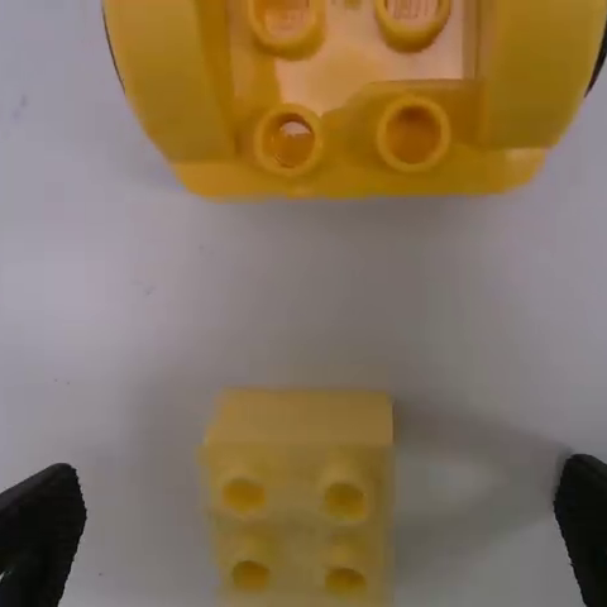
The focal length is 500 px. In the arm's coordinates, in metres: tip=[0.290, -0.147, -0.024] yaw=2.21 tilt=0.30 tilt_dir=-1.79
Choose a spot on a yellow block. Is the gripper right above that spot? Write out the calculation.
Yellow block: pixel (297, 436)
Spot straight below the gripper: (320, 487)
Error right in the picture ~ -0.002 m
Error up in the picture ~ 0.015 m
Picture right, in the arm's axes = (cos(yaw), sin(yaw)) = (cos(2.21), sin(2.21)) = (-0.597, 0.803)
Picture up, in the arm's axes = (-sin(yaw), cos(yaw)) = (-0.803, -0.597)
Move = error right * picture right + error up * picture up = -0.002 * (-0.597, 0.803) + 0.015 * (-0.803, -0.597) = (-0.011, -0.011) m
Target = tip + move = (0.290, -0.147) + (-0.011, -0.011) = (0.279, -0.158) m
Length of the move = sqrt((-0.011)**2 + (-0.011)**2) = 0.016 m
Lined up (within 0.02 m)? 0.016 < 0.02, so yes
